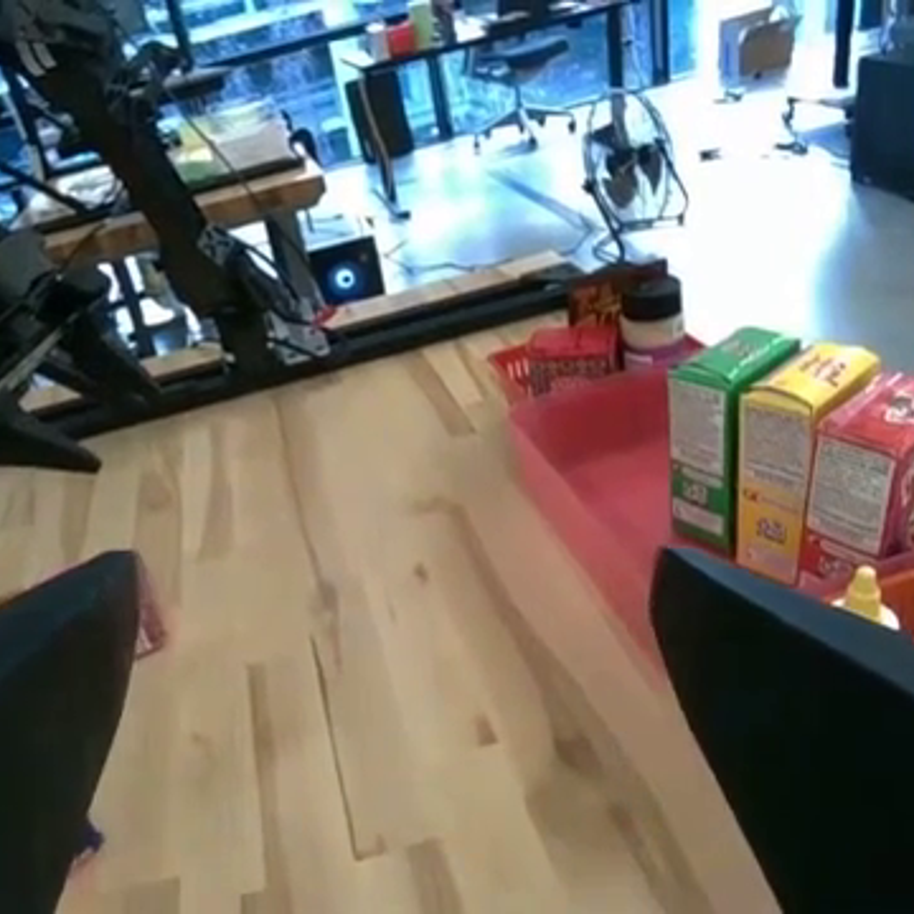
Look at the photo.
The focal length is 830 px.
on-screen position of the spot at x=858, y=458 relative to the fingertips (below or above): above
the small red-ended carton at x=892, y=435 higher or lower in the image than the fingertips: higher
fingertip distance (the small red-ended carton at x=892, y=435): 37.9 cm
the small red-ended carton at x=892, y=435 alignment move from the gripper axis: right: 25.3 cm; down: 7.4 cm
